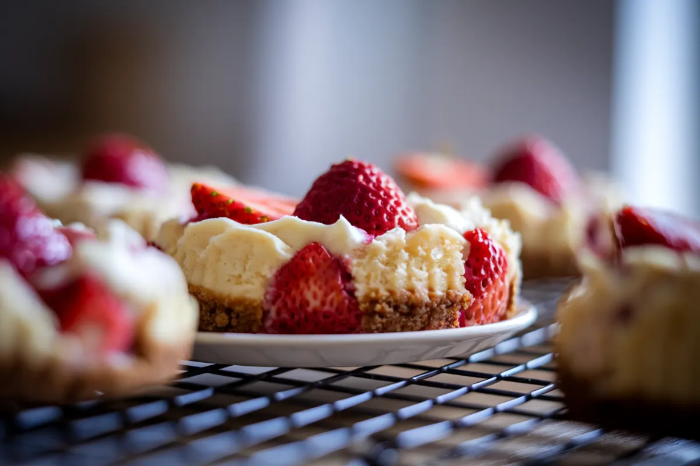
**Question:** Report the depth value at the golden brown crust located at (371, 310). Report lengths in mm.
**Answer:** Close to 289mm.

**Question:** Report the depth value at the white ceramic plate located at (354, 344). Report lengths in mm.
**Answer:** Close to 276mm.

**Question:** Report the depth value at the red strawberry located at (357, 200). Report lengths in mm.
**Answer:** Close to 301mm.

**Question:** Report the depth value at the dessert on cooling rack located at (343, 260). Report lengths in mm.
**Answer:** Close to 290mm.

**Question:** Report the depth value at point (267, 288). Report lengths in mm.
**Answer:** Close to 292mm.

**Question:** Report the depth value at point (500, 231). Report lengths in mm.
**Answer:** Close to 325mm.

